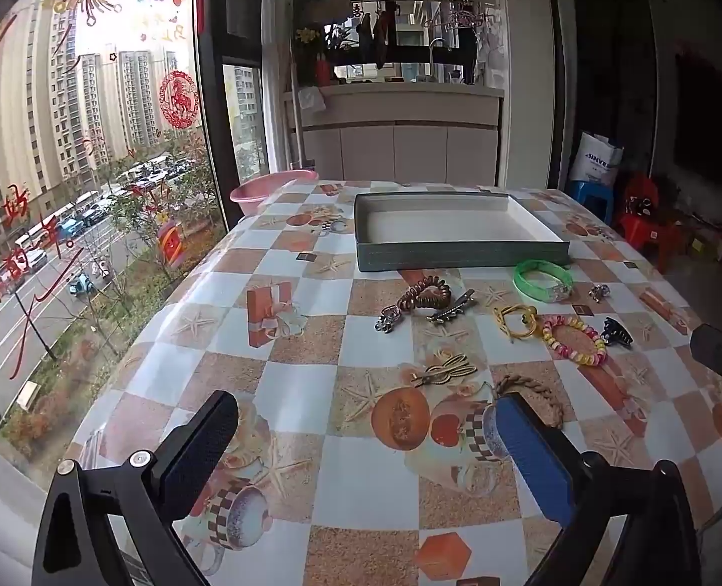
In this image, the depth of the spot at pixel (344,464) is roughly 17.6 cm.
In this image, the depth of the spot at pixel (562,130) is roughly 120.0 cm.
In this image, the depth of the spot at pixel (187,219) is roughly 105.2 cm.
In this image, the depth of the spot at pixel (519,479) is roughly 15.2 cm.
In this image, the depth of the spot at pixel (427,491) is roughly 15.5 cm.
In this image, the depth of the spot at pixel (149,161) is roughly 79.0 cm.
